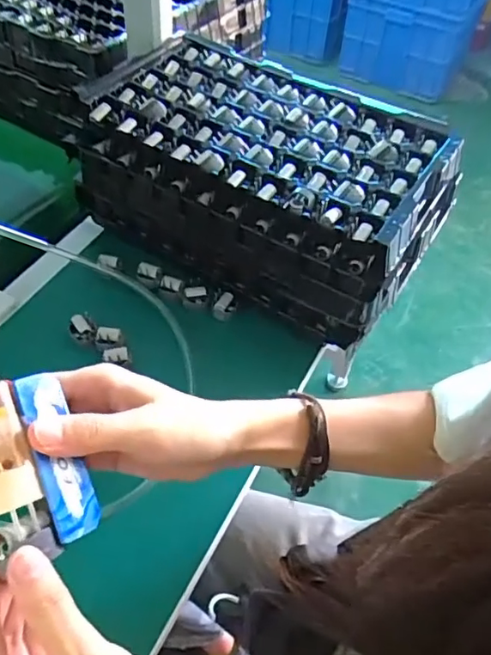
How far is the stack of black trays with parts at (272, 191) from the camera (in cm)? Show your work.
Edge pixels: (82, 88), (419, 261)
Actual size: about 40.9 cm
Apparent size = sqrt((419 - 82)^2 + (261 - 88)^2) = 379 px
Focal length: about 550 px
Depth = focal length * actual size / apparent size = 550 * 40.9 / 379 = 59.4 cm
